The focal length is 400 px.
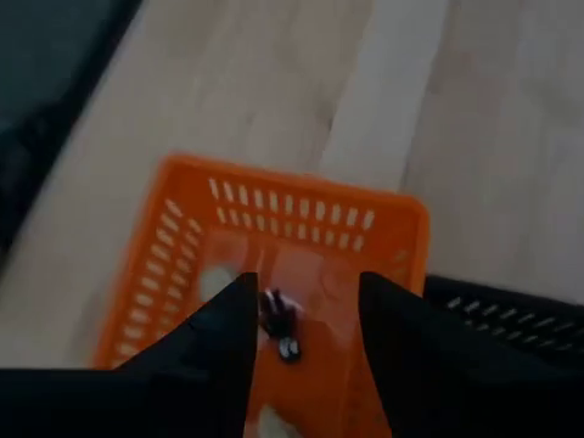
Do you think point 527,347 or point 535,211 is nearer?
point 527,347

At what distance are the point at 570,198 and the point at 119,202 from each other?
24.2 centimetres

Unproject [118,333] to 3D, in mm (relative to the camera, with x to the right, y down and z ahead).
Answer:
(-66, 44, 147)

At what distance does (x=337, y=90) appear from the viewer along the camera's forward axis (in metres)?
0.236

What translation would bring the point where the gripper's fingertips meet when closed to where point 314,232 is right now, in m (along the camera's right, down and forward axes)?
(0.007, -0.012, 0.088)

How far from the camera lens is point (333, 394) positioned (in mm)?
185

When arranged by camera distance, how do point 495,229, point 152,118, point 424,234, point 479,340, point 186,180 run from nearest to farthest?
point 479,340
point 424,234
point 186,180
point 495,229
point 152,118

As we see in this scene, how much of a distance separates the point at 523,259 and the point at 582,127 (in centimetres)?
8.6

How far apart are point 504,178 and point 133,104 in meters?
0.216

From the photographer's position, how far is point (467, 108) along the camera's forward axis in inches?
9.11

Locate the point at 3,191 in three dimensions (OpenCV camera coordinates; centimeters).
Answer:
(-16.2, -1.5, 21.1)

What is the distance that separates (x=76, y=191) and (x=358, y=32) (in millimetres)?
195

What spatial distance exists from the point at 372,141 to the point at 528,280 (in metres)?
0.106

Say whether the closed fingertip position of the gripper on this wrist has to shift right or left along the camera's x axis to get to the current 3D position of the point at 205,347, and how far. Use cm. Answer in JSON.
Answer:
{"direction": "left", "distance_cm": 1.8}

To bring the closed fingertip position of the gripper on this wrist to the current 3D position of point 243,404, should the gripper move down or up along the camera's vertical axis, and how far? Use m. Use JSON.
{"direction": "down", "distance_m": 0.020}

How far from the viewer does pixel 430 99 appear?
0.766 feet

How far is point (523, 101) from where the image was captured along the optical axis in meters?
0.232

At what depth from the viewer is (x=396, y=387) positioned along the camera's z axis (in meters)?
0.082

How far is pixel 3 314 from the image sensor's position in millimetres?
199

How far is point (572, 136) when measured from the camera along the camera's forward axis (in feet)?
0.738

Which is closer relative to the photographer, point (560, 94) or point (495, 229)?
point (495, 229)

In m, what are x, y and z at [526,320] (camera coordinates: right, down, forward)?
(0.093, 0.040, 0.162)

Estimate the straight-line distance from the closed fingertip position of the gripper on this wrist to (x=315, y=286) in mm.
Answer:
93

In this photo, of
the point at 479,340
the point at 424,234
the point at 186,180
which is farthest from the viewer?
the point at 186,180

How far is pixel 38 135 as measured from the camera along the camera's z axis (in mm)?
228

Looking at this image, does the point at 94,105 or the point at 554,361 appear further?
the point at 94,105
